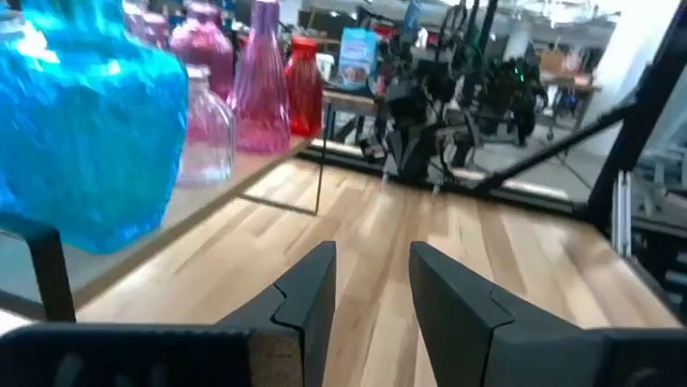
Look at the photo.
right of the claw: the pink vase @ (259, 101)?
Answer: No
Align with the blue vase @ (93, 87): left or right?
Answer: left
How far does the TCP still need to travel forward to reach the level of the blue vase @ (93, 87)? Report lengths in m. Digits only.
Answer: 0.045
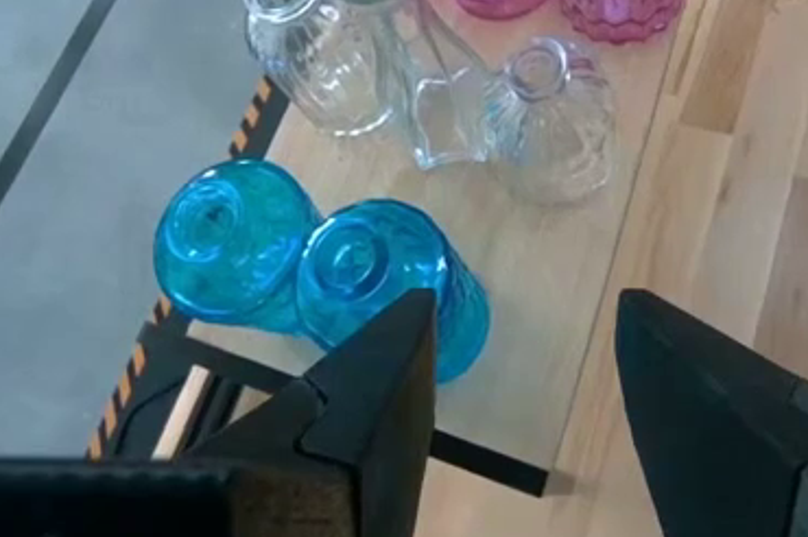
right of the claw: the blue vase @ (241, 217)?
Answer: No
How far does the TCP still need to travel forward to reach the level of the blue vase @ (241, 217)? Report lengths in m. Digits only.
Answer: 0.161
